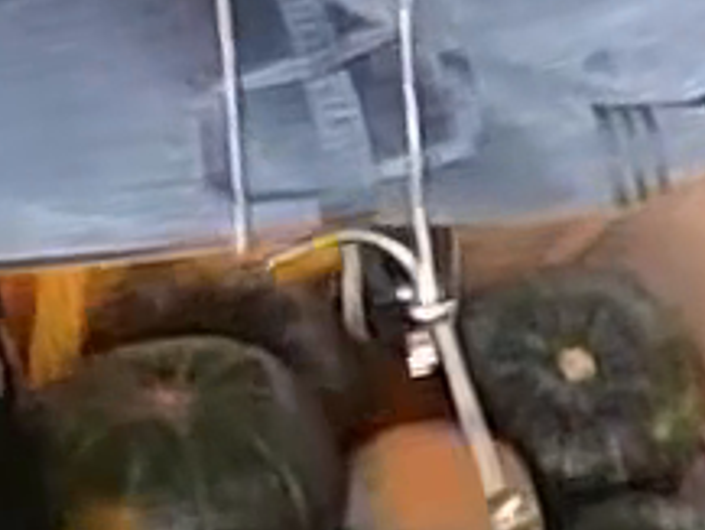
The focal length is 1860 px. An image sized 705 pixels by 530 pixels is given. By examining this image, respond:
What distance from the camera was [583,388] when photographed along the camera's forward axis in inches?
25.17

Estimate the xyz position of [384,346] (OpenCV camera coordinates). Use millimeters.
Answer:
(12, 30, 694)

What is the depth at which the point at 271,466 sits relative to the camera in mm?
565

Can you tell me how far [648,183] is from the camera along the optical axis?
25.3 cm

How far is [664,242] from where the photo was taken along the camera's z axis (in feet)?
2.38

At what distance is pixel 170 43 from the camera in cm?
21.7

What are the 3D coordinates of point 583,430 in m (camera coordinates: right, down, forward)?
(0.079, 0.057, 0.637)

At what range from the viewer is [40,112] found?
0.717 ft

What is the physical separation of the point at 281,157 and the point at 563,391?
16.38 inches

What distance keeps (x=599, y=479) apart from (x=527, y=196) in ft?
1.28

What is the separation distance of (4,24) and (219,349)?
0.38 metres

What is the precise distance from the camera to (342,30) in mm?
235

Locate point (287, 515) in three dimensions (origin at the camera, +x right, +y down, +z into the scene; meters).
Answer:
(-0.020, 0.076, 0.560)

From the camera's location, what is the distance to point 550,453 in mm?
635

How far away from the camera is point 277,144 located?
0.763 feet

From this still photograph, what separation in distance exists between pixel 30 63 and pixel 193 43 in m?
0.02

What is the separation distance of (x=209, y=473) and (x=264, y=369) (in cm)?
4.8
